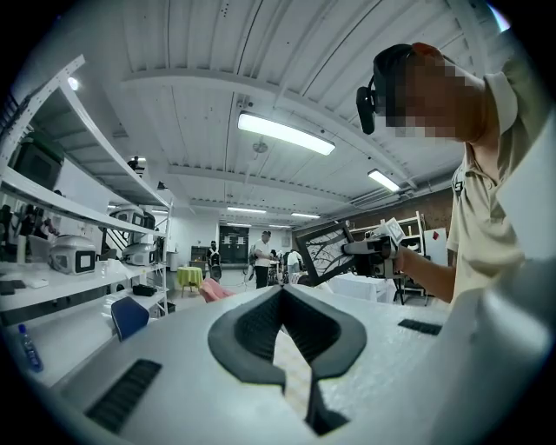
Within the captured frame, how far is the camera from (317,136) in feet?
4.440

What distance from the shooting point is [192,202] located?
4.002m

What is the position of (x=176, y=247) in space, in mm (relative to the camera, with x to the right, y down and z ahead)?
(-3858, 982, 4158)

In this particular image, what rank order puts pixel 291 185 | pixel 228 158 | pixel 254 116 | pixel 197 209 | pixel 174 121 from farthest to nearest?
1. pixel 197 209
2. pixel 291 185
3. pixel 228 158
4. pixel 174 121
5. pixel 254 116

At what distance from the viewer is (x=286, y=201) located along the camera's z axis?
4.389 m

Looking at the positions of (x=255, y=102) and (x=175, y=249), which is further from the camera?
(x=175, y=249)

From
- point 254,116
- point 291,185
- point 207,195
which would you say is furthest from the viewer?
point 207,195

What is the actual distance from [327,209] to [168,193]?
6057 mm

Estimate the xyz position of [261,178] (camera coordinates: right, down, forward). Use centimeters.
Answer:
(-40.8, -97.5, 291.5)

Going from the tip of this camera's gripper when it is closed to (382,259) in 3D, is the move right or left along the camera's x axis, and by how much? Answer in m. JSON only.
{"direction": "right", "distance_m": 0.252}

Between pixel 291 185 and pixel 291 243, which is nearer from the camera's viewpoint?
pixel 291 185

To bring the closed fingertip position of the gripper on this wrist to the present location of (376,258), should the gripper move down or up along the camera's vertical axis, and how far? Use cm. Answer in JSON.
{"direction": "down", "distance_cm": 4.3}

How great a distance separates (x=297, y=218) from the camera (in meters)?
4.943

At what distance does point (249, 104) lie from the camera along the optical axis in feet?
4.013

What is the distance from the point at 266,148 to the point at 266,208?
10.964ft

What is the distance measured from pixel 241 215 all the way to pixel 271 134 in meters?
3.617

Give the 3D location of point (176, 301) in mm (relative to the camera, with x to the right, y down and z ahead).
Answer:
(-2335, 1819, 2262)

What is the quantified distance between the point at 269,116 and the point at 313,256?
1.815 meters

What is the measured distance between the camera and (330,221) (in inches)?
194.01

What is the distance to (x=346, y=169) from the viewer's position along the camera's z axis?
2.487 meters

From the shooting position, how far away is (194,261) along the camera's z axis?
431.5cm

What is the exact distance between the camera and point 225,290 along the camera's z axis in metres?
1.746

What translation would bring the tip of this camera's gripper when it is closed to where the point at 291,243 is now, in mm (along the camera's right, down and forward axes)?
(462, 861, 5118)

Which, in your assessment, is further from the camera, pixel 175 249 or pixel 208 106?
pixel 175 249

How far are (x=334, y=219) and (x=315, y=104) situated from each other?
4.316 meters

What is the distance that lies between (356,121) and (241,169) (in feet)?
7.258

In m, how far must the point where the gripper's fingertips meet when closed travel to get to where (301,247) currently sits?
0.178
